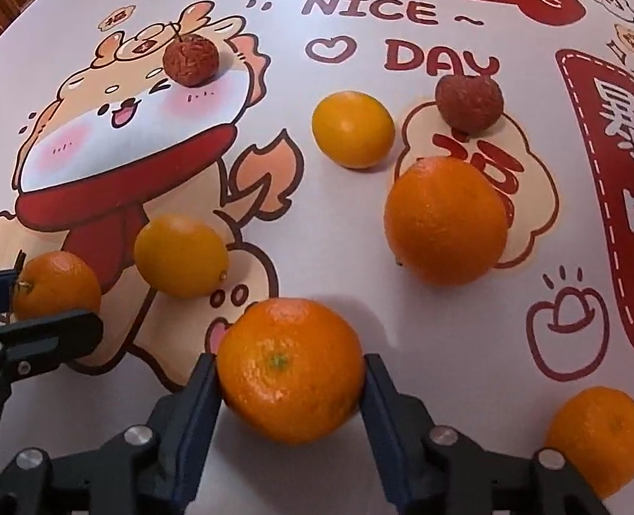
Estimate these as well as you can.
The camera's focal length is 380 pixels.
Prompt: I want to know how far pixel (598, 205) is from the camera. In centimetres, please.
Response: 14.8

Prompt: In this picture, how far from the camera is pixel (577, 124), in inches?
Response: 6.6

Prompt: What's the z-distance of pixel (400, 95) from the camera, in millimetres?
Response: 180

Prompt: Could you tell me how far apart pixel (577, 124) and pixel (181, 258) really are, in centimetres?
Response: 21.5

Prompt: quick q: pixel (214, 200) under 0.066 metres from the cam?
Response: no

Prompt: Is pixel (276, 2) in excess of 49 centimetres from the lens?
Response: no

